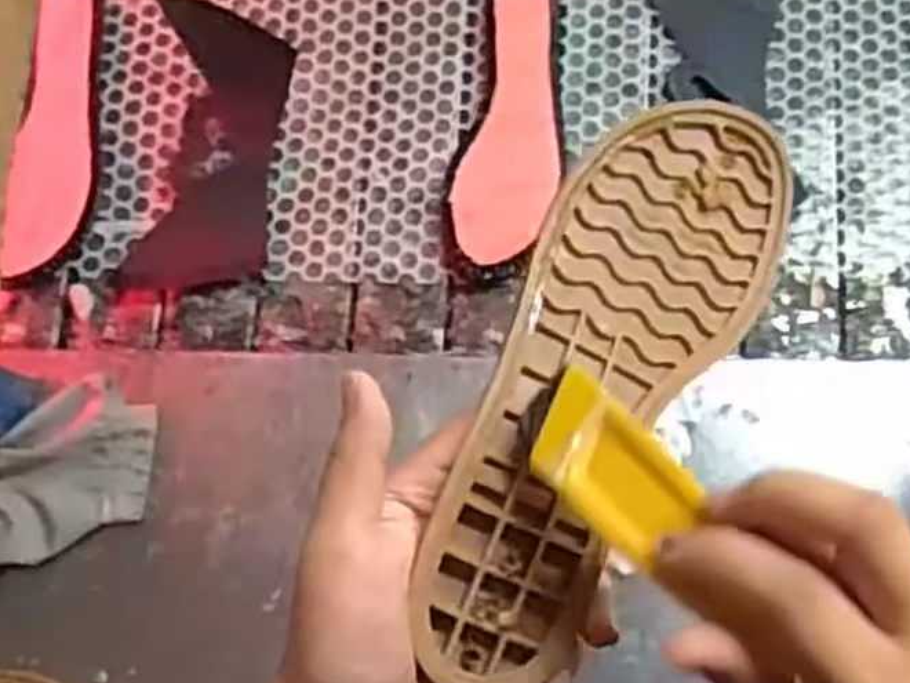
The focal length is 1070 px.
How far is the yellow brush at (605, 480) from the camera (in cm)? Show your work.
Edge pixels: (557, 384), (697, 524)
Real size across the view ≈ 6.2 cm
Apparent size = √((697 - 557)² + (524 - 384)²) = 198 px
Depth = focal length · real size / apparent size = 1070 · 6.2 / 198 = 33.5 cm
